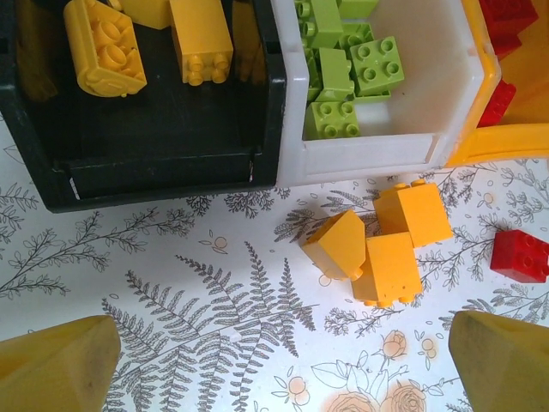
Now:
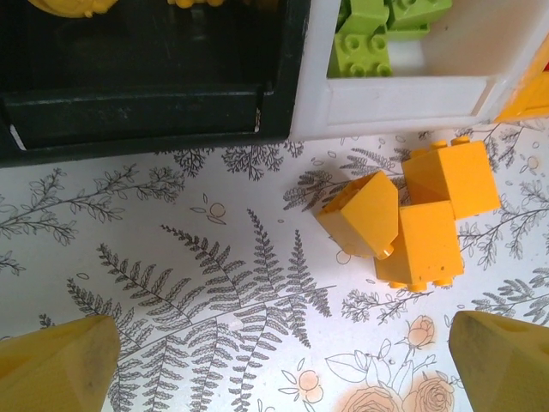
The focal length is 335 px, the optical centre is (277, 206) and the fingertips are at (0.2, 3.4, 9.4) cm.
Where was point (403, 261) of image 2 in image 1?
[371, 282]
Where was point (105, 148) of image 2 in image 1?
[137, 197]
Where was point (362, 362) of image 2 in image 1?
[343, 370]
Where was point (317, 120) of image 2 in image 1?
[298, 171]
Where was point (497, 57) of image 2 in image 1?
[440, 118]
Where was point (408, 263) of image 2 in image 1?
[375, 283]
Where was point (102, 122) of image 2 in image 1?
[135, 178]
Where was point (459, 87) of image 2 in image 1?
[410, 142]
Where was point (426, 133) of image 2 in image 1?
[393, 176]
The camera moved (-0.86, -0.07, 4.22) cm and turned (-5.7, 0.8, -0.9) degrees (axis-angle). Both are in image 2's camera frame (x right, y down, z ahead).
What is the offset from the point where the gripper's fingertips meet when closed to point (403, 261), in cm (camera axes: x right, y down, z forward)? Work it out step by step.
Same point in image 1: (371, 282)
Lens distortion: small
With the camera's turn undone = (371, 282) rotated by (5.7, -0.8, 0.9) degrees = (363, 249)
Disparity in x = 363 - 403 = -40 px
Pixels from centre = 363 - 277 = 86 px
Depth = (focal length * move right - pixels from centre * move ahead) / disparity = (335 * (-0.86) - 86 * 4.22) / (-40) = (-288.1 - 362.92) / (-40) = -651.02 / (-40) = 16.3 cm
Right of the camera = (x - centre x) * depth / focal length = (403 - 277) * 16.3 / 335 = 6.1 cm
Down from the camera = (y - centre y) * depth / focal length = (261 - 206) * 16.3 / 335 = 2.7 cm
From the fingertips = (right, down, depth) - fingertips = (6.1, 2.7, 16.3) - (0.2, 3.4, 9.4) = (5.9, -0.7, 6.9) cm
Between the fingers? no
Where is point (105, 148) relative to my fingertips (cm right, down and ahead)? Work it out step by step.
Same point in image 1: (137, 197)
Lens distortion: small
With the camera's turn undone = (137, 197) rotated by (5.7, -0.8, 0.9) degrees = (131, 161)
Disparity in x = 131 - 105 = 26 px
Pixels from centre = 131 - 277 = -146 px
Depth = (focal length * move right - pixels from centre * move ahead) / disparity = (335 * (-0.86) - (-146) * 4.22) / 26 = (-288.1 - (-616.12)) / 26 = 328.02 / 26 = 12.6 cm
Right of the camera = (x - centre x) * depth / focal length = (105 - 277) * 12.6 / 335 = -6.5 cm
Down from the camera = (y - centre y) * depth / focal length = (148 - 206) * 12.6 / 335 = -2.2 cm
From the fingertips = (right, down, depth) - fingertips = (-6.5, -2.2, 12.6) - (0.2, 3.4, 9.4) = (-6.7, -5.6, 3.2) cm
Between the fingers? no
